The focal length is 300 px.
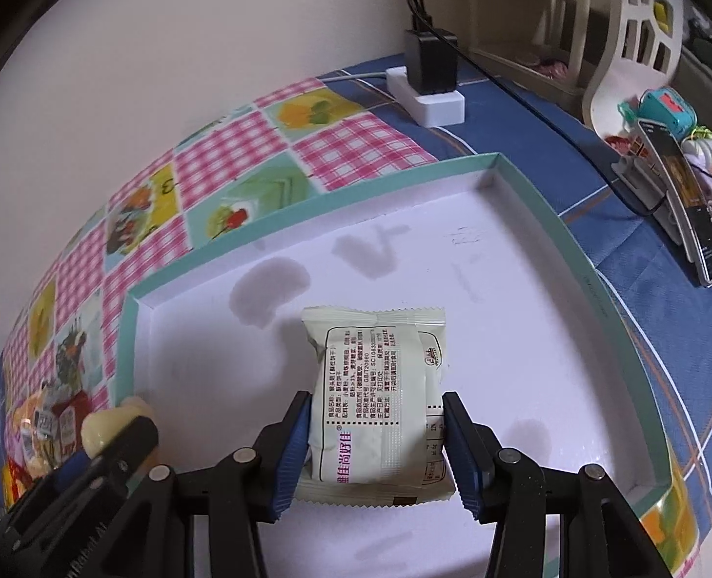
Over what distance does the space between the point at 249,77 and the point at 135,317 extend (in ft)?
1.132

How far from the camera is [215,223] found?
0.238 meters

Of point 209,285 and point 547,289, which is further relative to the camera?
point 209,285

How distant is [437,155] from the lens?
0.231 meters

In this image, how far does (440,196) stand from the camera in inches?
7.90

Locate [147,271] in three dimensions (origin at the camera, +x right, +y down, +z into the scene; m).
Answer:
(-0.194, -0.021, 0.231)

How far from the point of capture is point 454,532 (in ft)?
0.338

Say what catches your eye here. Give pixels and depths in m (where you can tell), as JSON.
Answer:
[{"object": "black charger", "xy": [434, 90], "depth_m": 0.236}, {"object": "pale green snack packet", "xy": [374, 386], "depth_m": 0.106}, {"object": "tray", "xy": [529, 186]}]

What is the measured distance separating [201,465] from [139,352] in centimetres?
10.5

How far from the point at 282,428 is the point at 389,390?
4.1 cm

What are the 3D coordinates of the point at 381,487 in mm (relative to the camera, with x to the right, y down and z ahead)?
(8, 71, 91)

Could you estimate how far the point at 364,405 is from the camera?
10.2 centimetres

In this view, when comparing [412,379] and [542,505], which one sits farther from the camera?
[412,379]

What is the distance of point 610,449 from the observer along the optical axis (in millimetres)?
101

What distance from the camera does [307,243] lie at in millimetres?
202

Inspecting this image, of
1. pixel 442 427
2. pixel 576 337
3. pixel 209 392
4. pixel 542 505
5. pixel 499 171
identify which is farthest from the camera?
pixel 499 171

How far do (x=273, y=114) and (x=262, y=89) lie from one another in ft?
0.269

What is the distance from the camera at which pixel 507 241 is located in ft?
0.577
